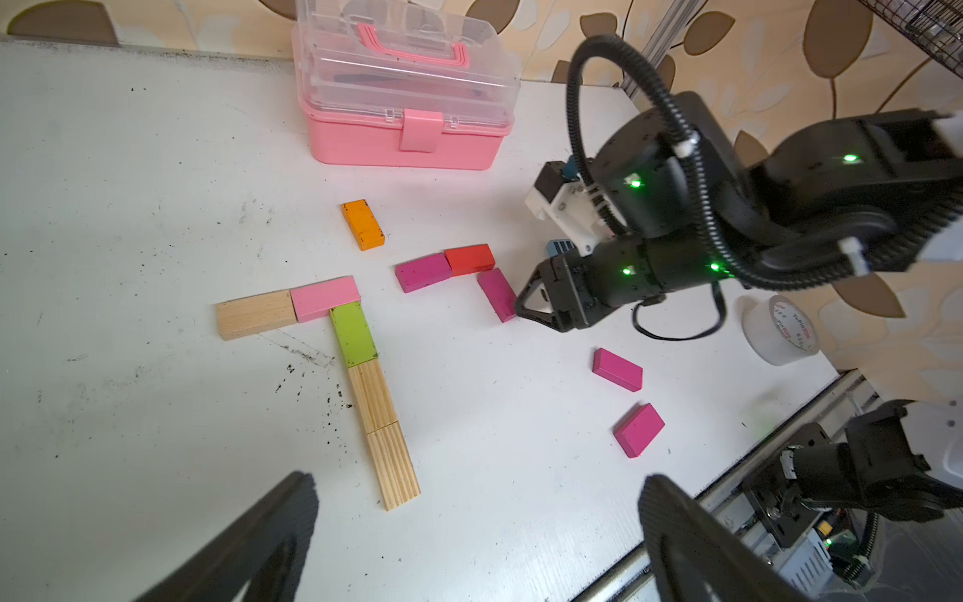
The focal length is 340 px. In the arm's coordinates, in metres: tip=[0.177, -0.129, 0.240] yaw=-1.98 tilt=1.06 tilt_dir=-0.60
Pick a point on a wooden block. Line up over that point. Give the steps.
Wooden block: pixel (256, 314)
Where the gripper would land: (392, 512)
Error right in the picture ≈ -0.142 m
Error up in the picture ≈ 0.143 m
Picture right, in the arm's axes = (cos(yaw), sin(yaw)) = (cos(-1.98), sin(-1.98)) = (-0.398, -0.917)
Picture up, in the arm's axes = (-sin(yaw), cos(yaw)) = (0.917, -0.398)
Move = error right × picture right + error up × picture up = -0.142 × (-0.398, -0.917) + 0.143 × (0.917, -0.398) = (0.188, 0.073) m
New position = tip + move = (0.177, -0.129) + (0.188, 0.073) = (0.365, -0.056) m
Length of the move = √(0.188² + 0.073²) = 0.202 m
Lined up before moving (within 0.02 m)? 0.202 ≥ 0.02, so no
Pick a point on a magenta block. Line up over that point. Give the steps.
Magenta block: pixel (640, 427)
Where the gripper would land: (392, 512)
Error right in the picture ≈ 0.262 m
Error up in the picture ≈ 0.079 m
Picture right, in the arm's axes = (cos(yaw), sin(yaw)) = (cos(-1.98), sin(-1.98)) = (-0.398, -0.917)
Picture up, in the arm's axes = (-sin(yaw), cos(yaw)) = (0.917, -0.398)
Move = error right × picture right + error up × picture up = 0.262 × (-0.398, -0.917) + 0.079 × (0.917, -0.398) = (-0.032, -0.272) m
New position = tip + move = (0.177, -0.129) + (-0.032, -0.272) = (0.145, -0.401) m
Length of the move = √((-0.032)² + (-0.272)²) = 0.274 m
Lined up before moving (within 0.02 m)? 0.274 ≥ 0.02, so no
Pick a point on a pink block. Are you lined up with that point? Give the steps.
Pink block: pixel (316, 297)
Where the gripper would land: (392, 512)
Error right in the picture ≈ -0.097 m
Error up in the picture ≈ 0.168 m
Picture right, in the arm's axes = (cos(yaw), sin(yaw)) = (cos(-1.98), sin(-1.98)) = (-0.398, -0.917)
Picture up, in the arm's axes = (-sin(yaw), cos(yaw)) = (0.917, -0.398)
Move = error right × picture right + error up × picture up = -0.097 × (-0.398, -0.917) + 0.168 × (0.917, -0.398) = (0.193, 0.022) m
New position = tip + move = (0.177, -0.129) + (0.193, 0.022) = (0.370, -0.107) m
Length of the move = √(0.193² + 0.022²) = 0.194 m
Lined up (within 0.02 m)? 0.194 ≥ 0.02, so no
